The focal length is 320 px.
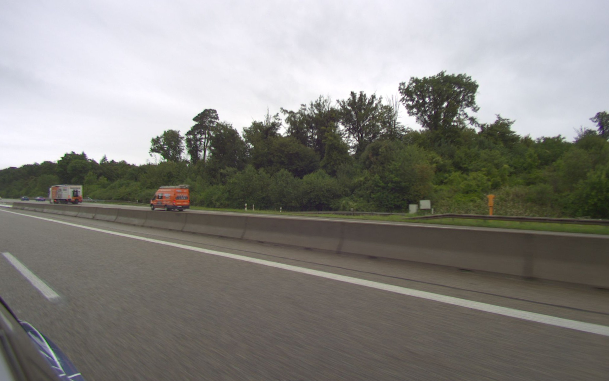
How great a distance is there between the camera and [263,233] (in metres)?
10.2

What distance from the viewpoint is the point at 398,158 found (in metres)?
44.1

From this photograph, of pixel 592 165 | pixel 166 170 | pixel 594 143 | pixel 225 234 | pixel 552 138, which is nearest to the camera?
pixel 225 234

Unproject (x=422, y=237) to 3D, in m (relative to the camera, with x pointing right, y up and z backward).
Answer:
(2.70, -1.01, -6.93)

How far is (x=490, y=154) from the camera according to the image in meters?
50.2

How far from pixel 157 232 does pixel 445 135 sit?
65141 millimetres

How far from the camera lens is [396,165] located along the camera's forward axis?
4436 centimetres

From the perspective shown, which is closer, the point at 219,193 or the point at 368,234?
the point at 368,234

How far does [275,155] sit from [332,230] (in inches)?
2718

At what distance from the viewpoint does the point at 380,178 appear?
1797 inches

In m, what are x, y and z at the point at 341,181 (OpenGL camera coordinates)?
(6.58, 1.16, -49.56)

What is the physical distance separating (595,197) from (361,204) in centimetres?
2659

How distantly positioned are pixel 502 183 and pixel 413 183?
13393 mm

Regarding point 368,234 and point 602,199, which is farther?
point 602,199

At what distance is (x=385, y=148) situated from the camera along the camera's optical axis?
52854 millimetres

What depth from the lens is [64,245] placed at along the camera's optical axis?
9.63 meters

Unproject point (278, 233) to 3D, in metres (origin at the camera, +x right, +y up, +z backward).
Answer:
(-0.64, -1.32, -9.73)

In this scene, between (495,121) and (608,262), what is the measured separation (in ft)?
271

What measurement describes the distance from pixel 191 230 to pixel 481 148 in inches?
2438

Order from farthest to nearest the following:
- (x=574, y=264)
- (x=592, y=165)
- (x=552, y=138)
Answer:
1. (x=552, y=138)
2. (x=592, y=165)
3. (x=574, y=264)

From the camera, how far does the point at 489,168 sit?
4713cm

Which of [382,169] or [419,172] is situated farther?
[382,169]

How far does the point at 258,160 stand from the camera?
7657 centimetres
